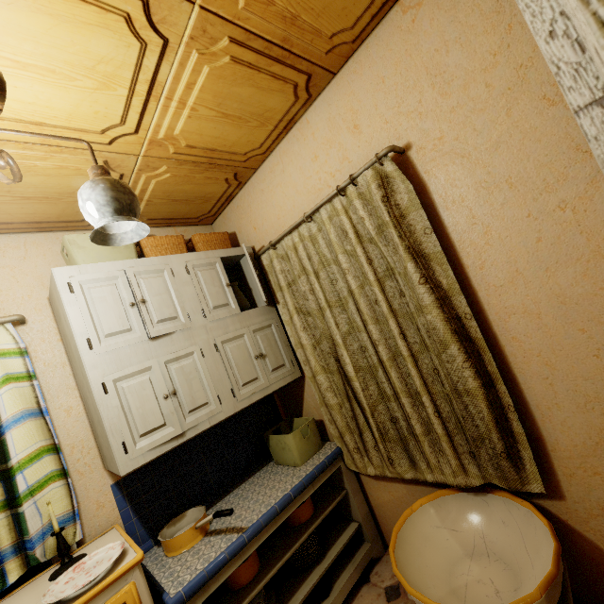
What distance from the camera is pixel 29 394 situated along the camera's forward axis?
1646mm

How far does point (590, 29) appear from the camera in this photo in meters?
0.48

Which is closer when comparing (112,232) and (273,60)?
(112,232)

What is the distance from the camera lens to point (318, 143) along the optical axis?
185 centimetres

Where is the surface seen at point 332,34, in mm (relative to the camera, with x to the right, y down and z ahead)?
(145, -1262, 1425)

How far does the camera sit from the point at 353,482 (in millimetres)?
2166

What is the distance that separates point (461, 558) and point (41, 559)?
208 centimetres

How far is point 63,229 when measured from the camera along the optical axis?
2.06 metres

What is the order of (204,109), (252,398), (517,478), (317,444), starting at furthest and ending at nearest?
(317,444)
(252,398)
(204,109)
(517,478)

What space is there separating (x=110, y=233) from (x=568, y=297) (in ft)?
5.99

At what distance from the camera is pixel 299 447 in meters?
2.13

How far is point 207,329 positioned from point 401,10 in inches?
77.4

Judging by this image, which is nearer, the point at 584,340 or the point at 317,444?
the point at 584,340

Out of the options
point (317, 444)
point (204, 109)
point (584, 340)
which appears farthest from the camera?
point (317, 444)

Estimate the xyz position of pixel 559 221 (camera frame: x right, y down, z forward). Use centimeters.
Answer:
(100, -31, 117)

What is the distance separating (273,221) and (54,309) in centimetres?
151

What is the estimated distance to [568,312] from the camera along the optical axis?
121 centimetres

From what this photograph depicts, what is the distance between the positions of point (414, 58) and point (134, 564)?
8.36ft

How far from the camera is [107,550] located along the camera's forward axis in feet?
4.65

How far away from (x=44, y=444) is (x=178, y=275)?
3.80 feet

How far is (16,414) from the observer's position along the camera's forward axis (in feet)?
5.12

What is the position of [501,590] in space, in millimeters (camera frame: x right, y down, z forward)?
(844, 1219, 1276)

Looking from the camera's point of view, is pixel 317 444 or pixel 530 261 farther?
pixel 317 444
